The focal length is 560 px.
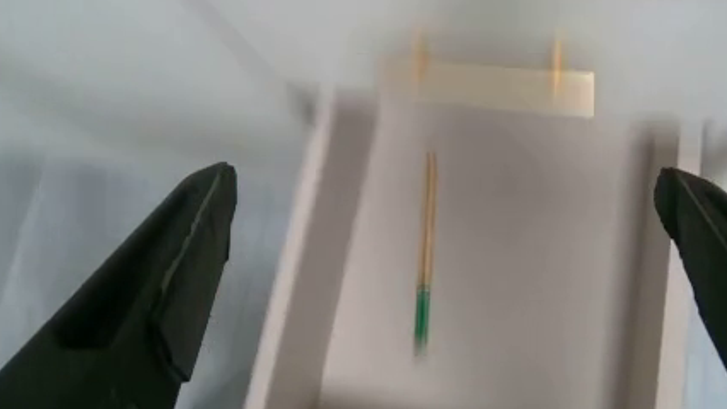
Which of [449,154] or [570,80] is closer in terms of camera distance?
[570,80]

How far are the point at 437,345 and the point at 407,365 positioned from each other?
41 millimetres

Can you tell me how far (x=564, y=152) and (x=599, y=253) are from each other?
0.115 metres

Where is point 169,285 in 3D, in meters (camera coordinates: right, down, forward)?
(-0.031, 0.013, 0.091)

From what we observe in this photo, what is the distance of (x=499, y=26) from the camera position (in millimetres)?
324

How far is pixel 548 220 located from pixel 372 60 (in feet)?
0.998

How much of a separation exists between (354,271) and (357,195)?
0.089 metres

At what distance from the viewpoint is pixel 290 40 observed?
1.287ft

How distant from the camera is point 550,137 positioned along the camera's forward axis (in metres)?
0.597

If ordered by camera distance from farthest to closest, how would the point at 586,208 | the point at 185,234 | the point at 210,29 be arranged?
the point at 586,208, the point at 210,29, the point at 185,234

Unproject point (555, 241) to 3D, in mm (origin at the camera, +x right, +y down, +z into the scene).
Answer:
(211, 41, 593)

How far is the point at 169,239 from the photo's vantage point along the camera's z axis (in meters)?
0.098

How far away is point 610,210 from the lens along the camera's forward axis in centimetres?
57.7

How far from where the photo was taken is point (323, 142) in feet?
1.807

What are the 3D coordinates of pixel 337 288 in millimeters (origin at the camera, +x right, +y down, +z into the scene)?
(-28, 96, 635)

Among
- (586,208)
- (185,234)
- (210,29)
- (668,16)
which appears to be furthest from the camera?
(586,208)

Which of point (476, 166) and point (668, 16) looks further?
point (476, 166)

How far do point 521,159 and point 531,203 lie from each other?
5.2 cm

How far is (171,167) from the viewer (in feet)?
3.140

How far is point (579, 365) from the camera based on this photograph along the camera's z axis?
1.843 ft

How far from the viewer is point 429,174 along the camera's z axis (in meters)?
0.649

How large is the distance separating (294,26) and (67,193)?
1.038 meters

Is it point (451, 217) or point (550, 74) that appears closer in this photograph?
point (550, 74)
